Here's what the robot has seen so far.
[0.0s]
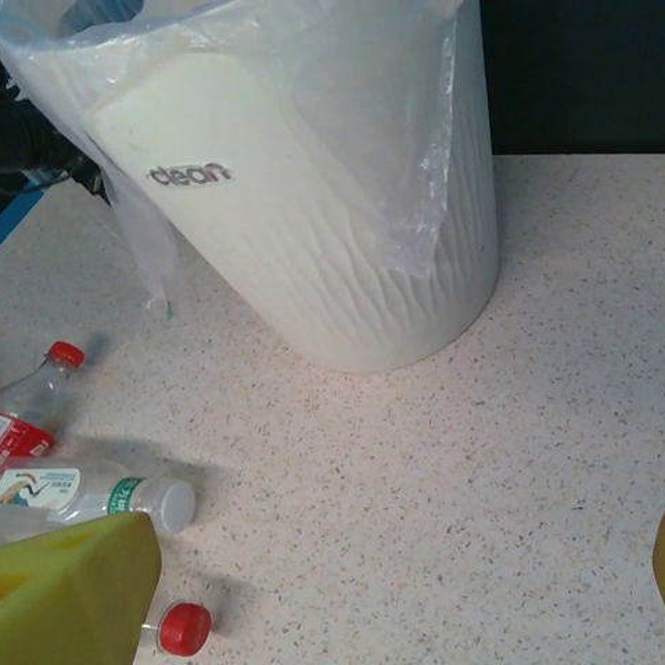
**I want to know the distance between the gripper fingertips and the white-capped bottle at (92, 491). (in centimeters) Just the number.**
38.9

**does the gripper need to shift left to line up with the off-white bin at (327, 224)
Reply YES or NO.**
YES.

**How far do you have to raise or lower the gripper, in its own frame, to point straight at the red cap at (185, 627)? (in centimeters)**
down by 23.9

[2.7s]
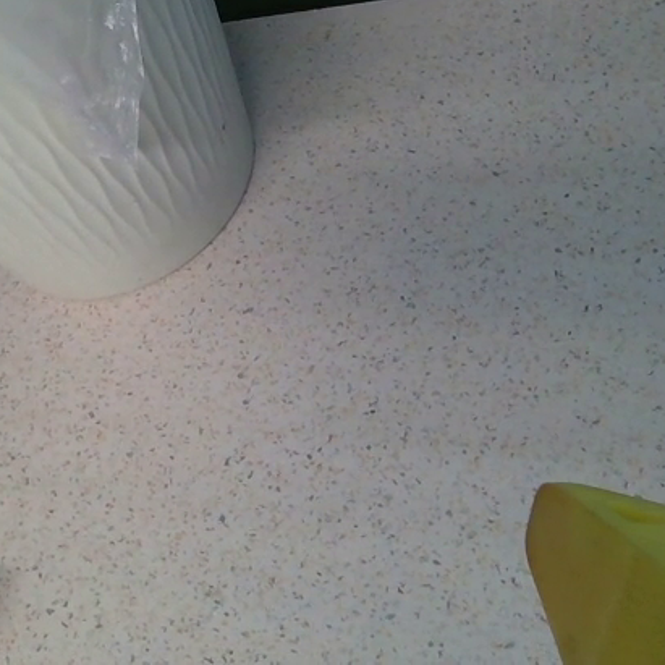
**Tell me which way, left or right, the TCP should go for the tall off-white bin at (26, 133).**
left

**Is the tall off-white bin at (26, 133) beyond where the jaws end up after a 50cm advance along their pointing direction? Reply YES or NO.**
NO.

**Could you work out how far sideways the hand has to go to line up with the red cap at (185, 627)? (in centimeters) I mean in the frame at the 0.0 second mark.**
left by 13.5

